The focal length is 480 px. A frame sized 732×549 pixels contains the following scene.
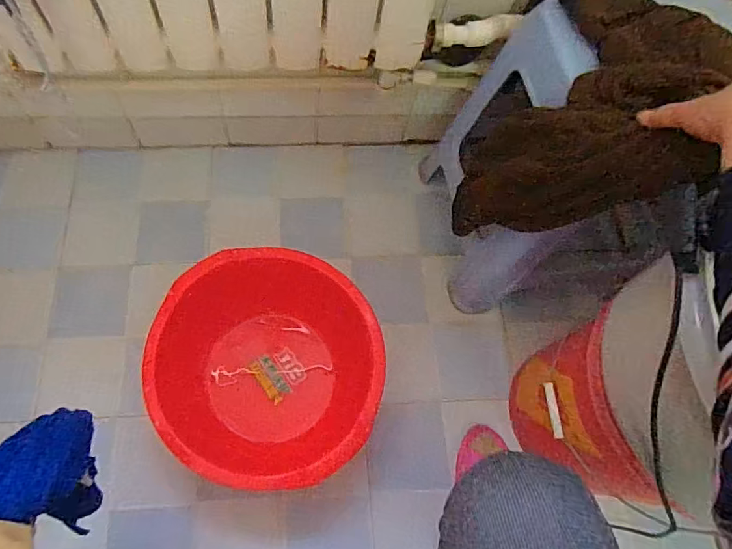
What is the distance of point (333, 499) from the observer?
0.841 m

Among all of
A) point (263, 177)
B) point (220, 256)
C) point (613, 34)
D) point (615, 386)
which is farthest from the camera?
point (263, 177)

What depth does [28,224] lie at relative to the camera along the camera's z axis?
1045mm

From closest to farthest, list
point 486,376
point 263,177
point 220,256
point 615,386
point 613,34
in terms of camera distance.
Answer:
1. point 615,386
2. point 613,34
3. point 220,256
4. point 486,376
5. point 263,177

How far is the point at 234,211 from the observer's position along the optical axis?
1.058 m

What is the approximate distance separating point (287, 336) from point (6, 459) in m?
0.558

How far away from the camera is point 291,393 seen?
0.893 m

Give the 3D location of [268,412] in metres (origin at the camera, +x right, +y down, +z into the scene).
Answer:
(-0.182, 0.254, 0.867)

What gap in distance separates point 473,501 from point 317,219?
72.8 centimetres

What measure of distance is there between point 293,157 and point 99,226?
0.453 meters

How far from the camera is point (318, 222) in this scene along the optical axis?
106.3 cm

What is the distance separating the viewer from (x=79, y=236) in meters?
0.960

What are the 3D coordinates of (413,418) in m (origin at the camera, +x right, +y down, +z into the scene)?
(0.085, 0.270, 0.909)

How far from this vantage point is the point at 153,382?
2.326ft

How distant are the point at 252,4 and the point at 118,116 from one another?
1.688 ft

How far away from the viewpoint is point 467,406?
93.9 cm

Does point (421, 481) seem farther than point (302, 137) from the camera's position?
No

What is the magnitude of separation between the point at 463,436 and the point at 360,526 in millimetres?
246

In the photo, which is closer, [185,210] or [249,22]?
[249,22]

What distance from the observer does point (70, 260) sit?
0.924m

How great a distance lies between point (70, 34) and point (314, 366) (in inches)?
26.80

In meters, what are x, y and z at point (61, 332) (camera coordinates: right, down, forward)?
(-0.605, 0.115, 0.896)

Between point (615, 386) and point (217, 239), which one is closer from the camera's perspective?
point (615, 386)
